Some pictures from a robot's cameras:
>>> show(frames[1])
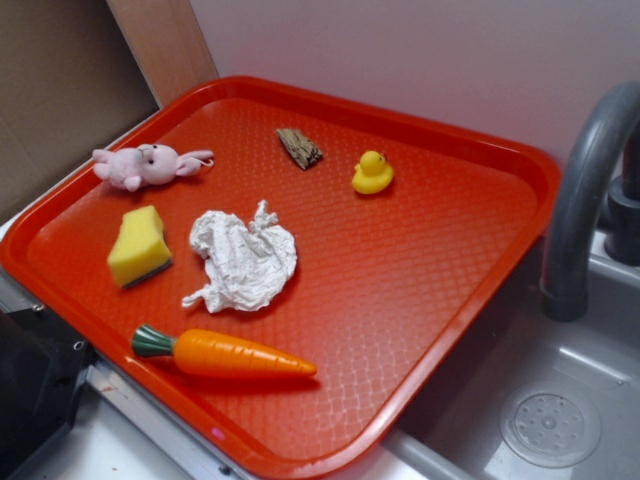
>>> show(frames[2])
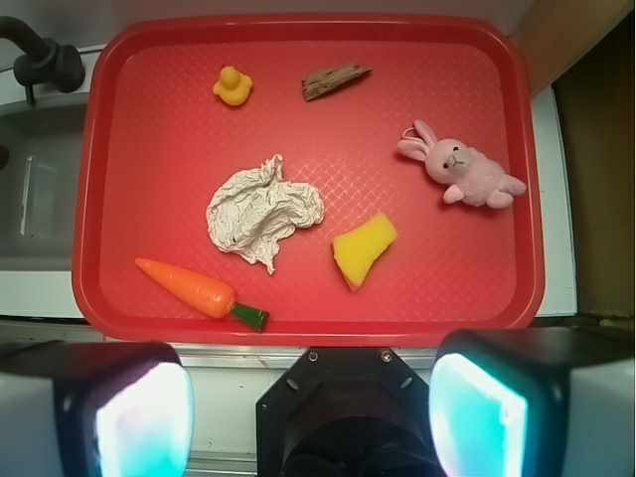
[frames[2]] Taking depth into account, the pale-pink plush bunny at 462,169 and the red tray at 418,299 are 0.118 m apart.
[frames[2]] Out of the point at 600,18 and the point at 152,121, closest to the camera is the point at 600,18.
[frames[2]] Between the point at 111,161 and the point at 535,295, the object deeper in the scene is the point at 111,161.
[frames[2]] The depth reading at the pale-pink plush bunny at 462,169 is 0.264 m.
